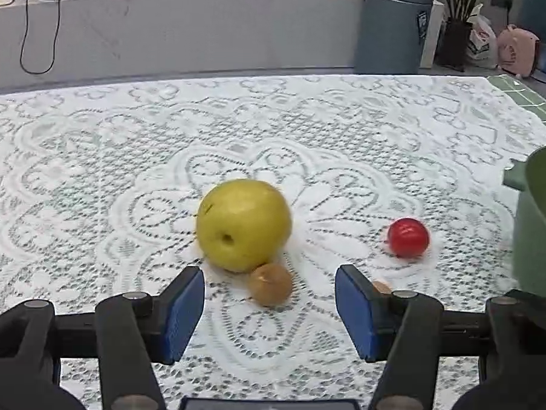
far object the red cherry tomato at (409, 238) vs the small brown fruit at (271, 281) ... the red cherry tomato
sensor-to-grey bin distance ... 1452 mm
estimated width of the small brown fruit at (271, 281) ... 27 mm
